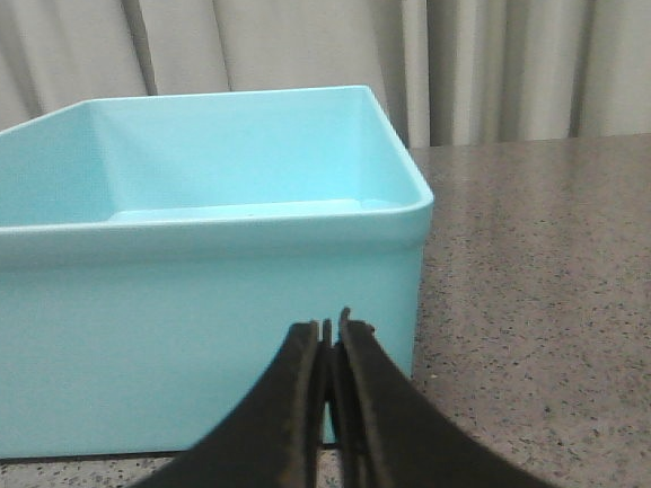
**Question:** Is there a blue box in this image? Answer yes or no.
**Answer:** yes

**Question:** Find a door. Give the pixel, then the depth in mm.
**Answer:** The camera can't see the door from here.

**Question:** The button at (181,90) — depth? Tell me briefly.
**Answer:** I don't see any button in this image.

**Question:** Could you estimate how far the spot at (587,463) is from the camera? Tell me briefly.
**Answer:** It's roughly 210 millimeters from the lens.

